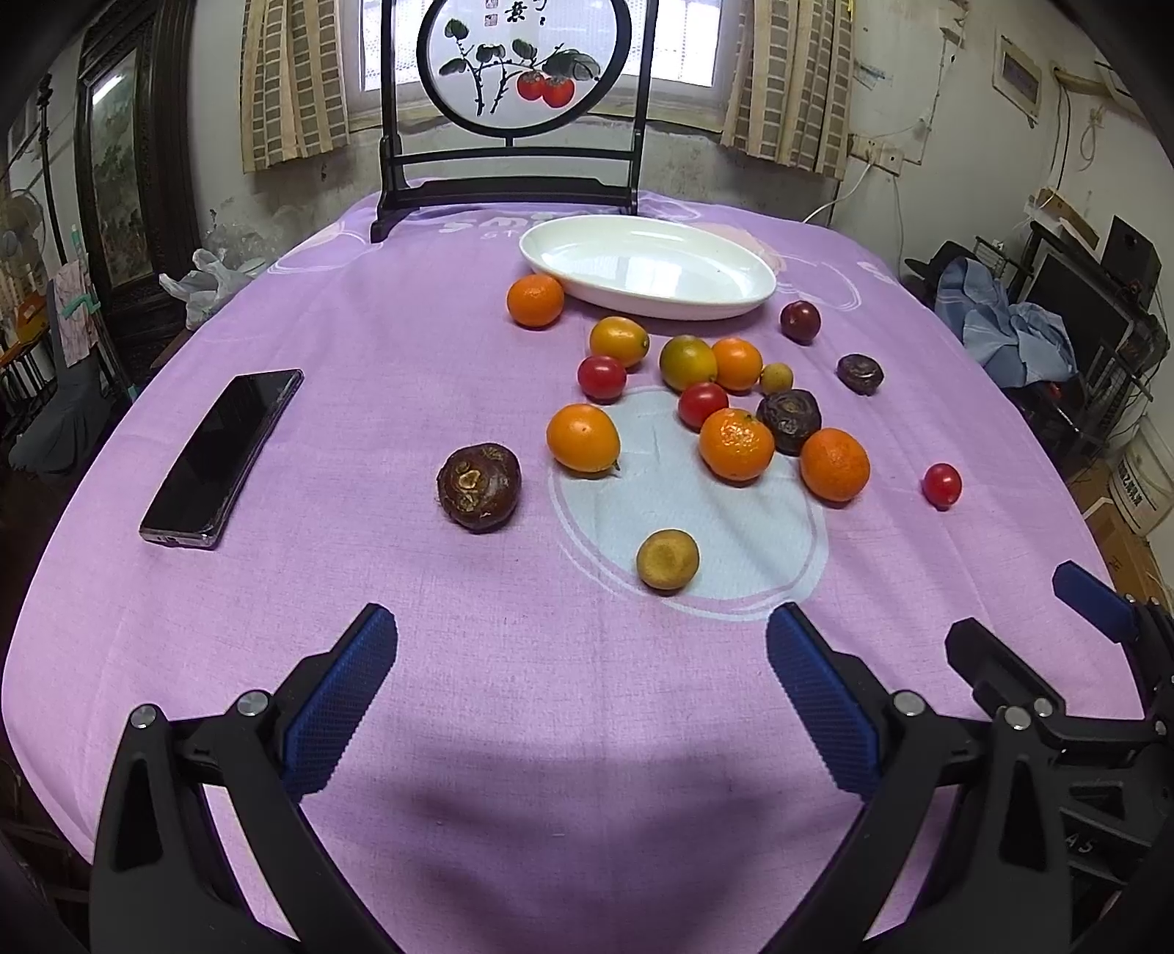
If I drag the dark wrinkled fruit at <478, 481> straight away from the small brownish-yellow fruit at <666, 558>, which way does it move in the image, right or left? left
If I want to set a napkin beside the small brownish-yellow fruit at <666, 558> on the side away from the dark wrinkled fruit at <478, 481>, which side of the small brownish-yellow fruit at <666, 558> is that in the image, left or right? right
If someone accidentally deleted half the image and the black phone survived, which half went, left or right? right
